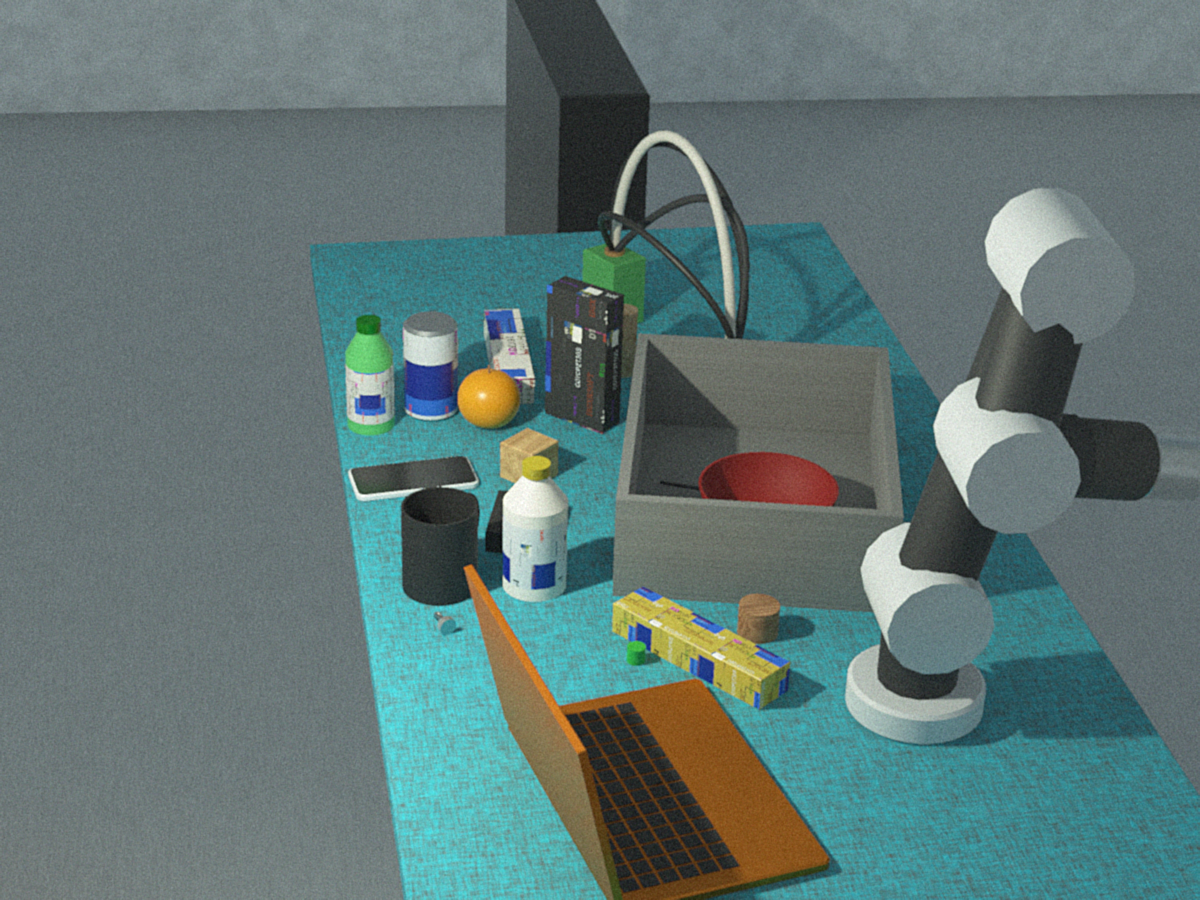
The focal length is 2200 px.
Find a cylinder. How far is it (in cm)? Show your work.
Position in the image: (758, 618)
Edge pixels: (756, 643), (760, 594)
Span in the image = √((760 − 756)² + (643 − 594)²) = 49 px
Real span ≈ 5.1 cm
Depth = focal length × real span / span in the image = 2200 × 5.1 / 49 = 229.0 cm
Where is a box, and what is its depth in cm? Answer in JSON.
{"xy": [509, 349], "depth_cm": 279.4}
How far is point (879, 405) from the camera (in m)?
2.559
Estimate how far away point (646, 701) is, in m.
2.176
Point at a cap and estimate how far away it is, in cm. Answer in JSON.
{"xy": [636, 653], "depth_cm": 224.2}
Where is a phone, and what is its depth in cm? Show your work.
Position in the image: (411, 477)
Edge pixels: (352, 485), (473, 471)
Span in the image = √((473 − 352)² + (485 − 471)²) = 122 px
Real span ≈ 14.3 cm
Depth = focal length × real span / span in the image = 2200 × 14.3 / 122 = 257.9 cm
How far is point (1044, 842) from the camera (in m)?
2.019
